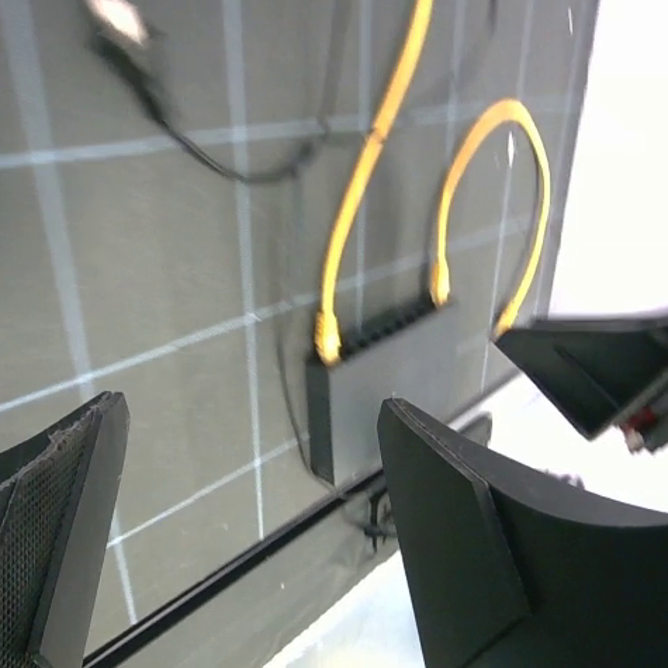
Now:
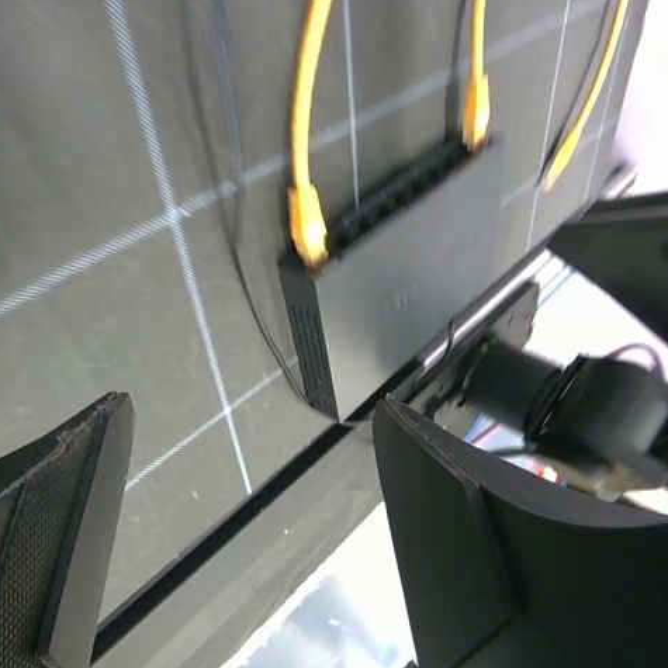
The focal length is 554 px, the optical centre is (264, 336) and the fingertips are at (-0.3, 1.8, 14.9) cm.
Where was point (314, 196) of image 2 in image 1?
[334, 319]
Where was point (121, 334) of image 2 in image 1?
[205, 387]
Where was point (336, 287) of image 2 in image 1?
[342, 384]
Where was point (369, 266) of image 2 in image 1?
[365, 372]
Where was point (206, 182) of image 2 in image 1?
[272, 300]
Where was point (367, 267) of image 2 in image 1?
[363, 373]
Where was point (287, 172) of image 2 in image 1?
[318, 303]
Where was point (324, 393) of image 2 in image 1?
[325, 463]
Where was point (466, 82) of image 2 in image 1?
[433, 263]
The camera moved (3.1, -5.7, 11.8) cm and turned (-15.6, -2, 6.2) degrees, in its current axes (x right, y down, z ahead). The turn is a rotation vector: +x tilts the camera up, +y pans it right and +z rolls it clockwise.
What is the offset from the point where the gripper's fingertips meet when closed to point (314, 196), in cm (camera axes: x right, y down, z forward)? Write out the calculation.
Same point in image 1: (334, 319)
Lens distortion: small
Corrected for the turn = (334, 319) rotated by (15.6, 2, -6.2) degrees = (347, 153)
Parallax in y = 153 - 196 = -43 px
Pixels from centre = 153 - 336 = -183 px
Depth = (focal length × move down - pixels from centre × move ahead) / parallax = (554 × (-5.7) - (-183) × 11.8) / (-43) = (-3157.8 - (-2159.4)) / (-43) = -998.4 / (-43) = 23.2 cm
Right of the camera = (x - centre x) × depth / focal length = (314 - 264) × 23.2 / 554 = 2.1 cm
Down from the camera = (y - centre y) × depth / focal length = (196 - 336) × 23.2 / 554 = -5.9 cm
Offset = (right, down, depth) - fingertips = (2.1, -5.9, 23.2) - (-0.3, 1.8, 14.9) = (2.4, -7.7, 8.3) cm
Between the fingers? no
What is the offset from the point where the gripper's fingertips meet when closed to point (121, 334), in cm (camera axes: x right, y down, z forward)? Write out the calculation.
Same point in image 1: (205, 387)
Lens distortion: small
Corrected for the turn = (205, 387) rotated by (15.6, 2, -6.2) degrees = (222, 240)
Parallax in x = 222 - 121 = 101 px
Pixels from centre = 222 - 264 = -42 px
Depth = (focal length × move right - pixels from centre × move ahead) / parallax = (554 × 3.1 - (-42) × 11.8) / 101 = (1717.4 - (-495.6)) / 101 = 2213 / 101 = 21.9 cm
Right of the camera = (x - centre x) × depth / focal length = (121 - 264) × 21.9 / 554 = -5.7 cm
Down from the camera = (y - centre y) × depth / focal length = (334 - 336) × 21.9 / 554 = -0.1 cm
Offset = (right, down, depth) - fingertips = (-5.7, -0.1, 21.9) - (-0.3, 1.8, 14.9) = (-5.4, -1.9, 7.0) cm
Between the fingers? no
